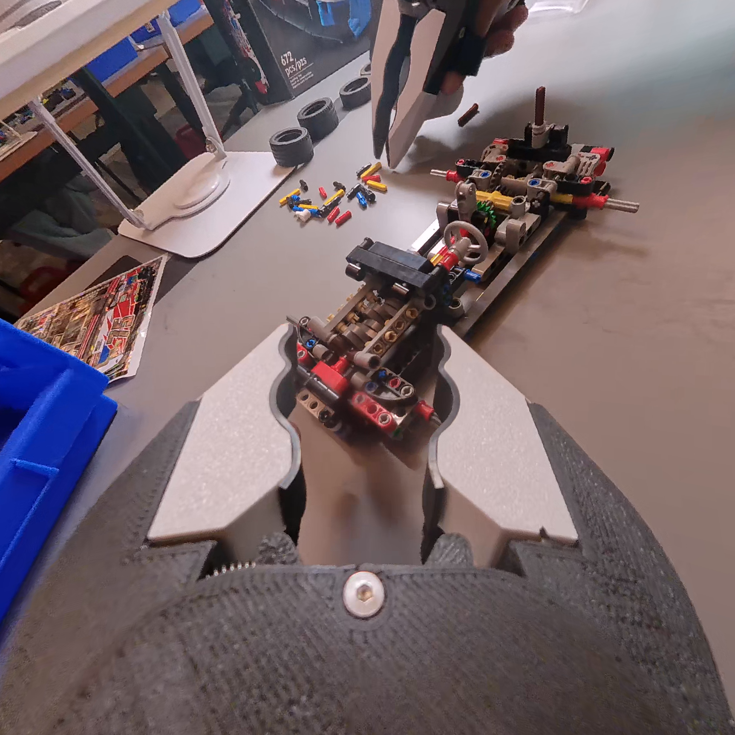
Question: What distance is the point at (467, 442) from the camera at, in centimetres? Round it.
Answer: 8 cm.

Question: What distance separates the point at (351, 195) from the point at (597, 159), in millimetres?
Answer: 183 mm.

